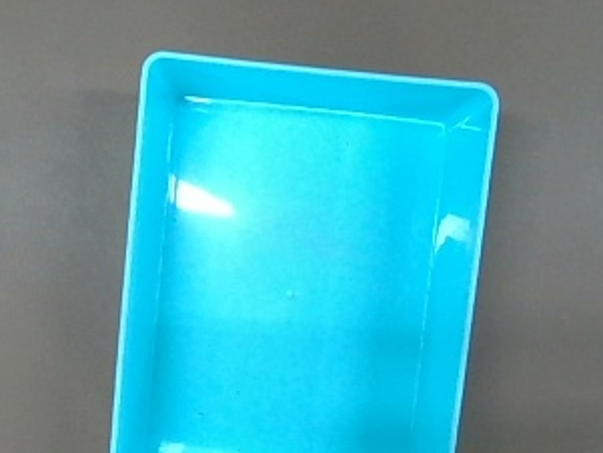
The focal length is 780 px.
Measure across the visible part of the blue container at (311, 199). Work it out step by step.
Physical span: about 24.7 cm
Opposite edges: (124, 281), (469, 314)
Span in the image = sqrt((469 - 124)^2 + (314 - 281)^2) = 347 px
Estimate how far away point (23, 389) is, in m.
0.642
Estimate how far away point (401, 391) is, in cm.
64.5
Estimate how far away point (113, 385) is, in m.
0.643
